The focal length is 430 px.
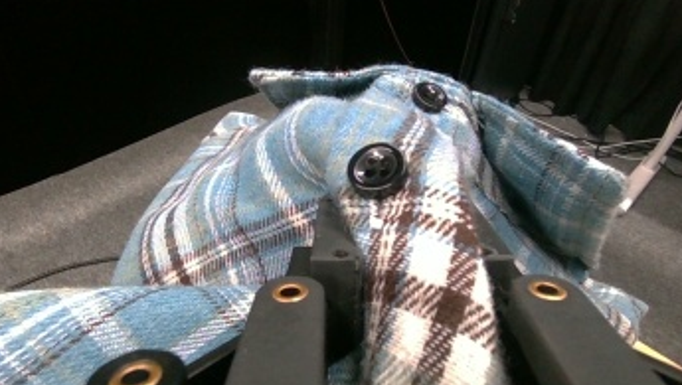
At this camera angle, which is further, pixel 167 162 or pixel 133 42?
pixel 167 162

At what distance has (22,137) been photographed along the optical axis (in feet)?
3.816

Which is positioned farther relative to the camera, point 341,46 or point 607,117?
point 607,117

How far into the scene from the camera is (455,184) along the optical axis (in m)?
0.093

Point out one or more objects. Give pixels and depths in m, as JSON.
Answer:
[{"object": "plaid cloth", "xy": [427, 251], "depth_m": 0.080}]

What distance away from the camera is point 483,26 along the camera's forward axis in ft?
4.451

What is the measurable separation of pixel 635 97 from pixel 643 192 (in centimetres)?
43.6

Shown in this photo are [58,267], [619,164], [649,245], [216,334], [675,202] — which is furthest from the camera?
[619,164]

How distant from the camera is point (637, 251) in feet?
4.477

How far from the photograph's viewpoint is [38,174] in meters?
1.253

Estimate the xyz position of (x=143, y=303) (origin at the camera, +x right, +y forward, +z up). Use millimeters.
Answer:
(-42, 93, -24)

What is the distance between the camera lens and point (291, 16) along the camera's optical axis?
153.9 cm

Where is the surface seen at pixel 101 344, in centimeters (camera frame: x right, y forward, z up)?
(-4.8, 8.6, -3.0)

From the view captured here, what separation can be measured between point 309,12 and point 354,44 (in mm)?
198

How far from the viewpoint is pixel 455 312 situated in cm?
7.3

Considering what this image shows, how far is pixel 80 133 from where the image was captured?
126.6 cm

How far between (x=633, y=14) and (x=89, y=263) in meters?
2.065

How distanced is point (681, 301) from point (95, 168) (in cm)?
187.2
